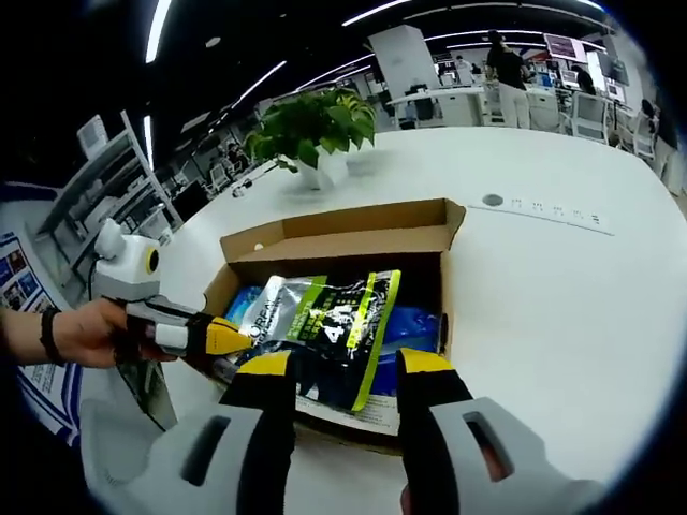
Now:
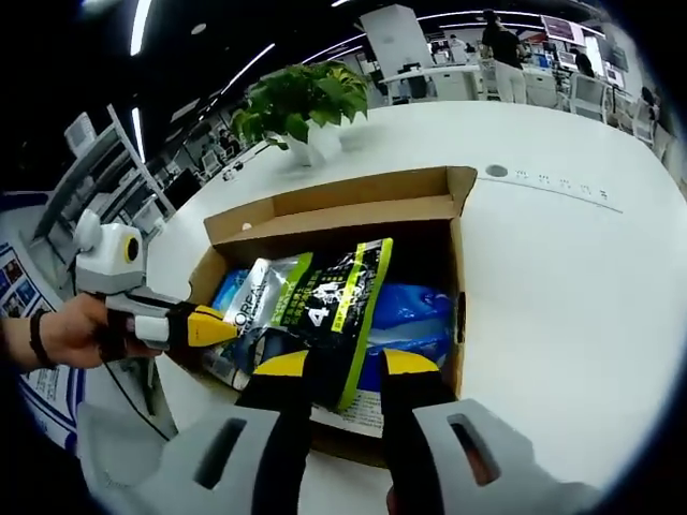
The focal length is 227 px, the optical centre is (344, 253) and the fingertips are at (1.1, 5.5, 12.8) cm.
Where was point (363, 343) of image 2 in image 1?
[375, 358]
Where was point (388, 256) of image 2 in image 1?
[396, 286]
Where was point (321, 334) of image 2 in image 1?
[337, 349]
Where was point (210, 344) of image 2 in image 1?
[226, 353]
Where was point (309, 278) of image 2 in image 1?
[324, 299]
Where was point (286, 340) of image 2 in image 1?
[302, 353]
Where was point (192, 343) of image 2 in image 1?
[210, 351]
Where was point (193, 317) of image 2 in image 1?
[211, 327]
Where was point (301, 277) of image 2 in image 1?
[316, 298]
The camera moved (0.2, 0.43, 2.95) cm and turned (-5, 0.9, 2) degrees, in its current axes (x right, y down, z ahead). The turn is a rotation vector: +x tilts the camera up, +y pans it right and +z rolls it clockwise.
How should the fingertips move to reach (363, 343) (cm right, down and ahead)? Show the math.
In image 1: (375, 358)
Lens distortion: too large to triangulate
Depth by eye: about 12.6 cm
Right of the camera: about 1.1 cm
Down from the camera: about 5.3 cm
Offset = (right, down, depth) - fingertips = (1.1, 5.3, 12.6) - (1.1, 5.5, 12.8) = (0.0, -0.2, -0.2) cm
Would closing now pinch that exact spot? yes
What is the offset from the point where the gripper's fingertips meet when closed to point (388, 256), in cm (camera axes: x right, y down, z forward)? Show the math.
In image 1: (396, 286)
Lens distortion: small
With the camera's turn undone = (396, 286) rotated by (5, -0.9, -2) degrees = (393, 264)
Disparity in y = 264 - 256 = 8 px, too small to triangulate
Depth by eye: about 15.0 cm
Right of the camera = (x - centre x) * depth / focal length = (388 - 344) * 15.0 / 227 = 2.9 cm
Down from the camera = (y - centre y) * depth / focal length = (256 - 253) * 15.0 / 227 = 0.2 cm
Offset = (right, down, depth) - fingertips = (2.9, 0.2, 15.0) - (1.1, 5.5, 12.8) = (1.8, -5.3, 2.2) cm
Would closing now pinch that exact spot? no
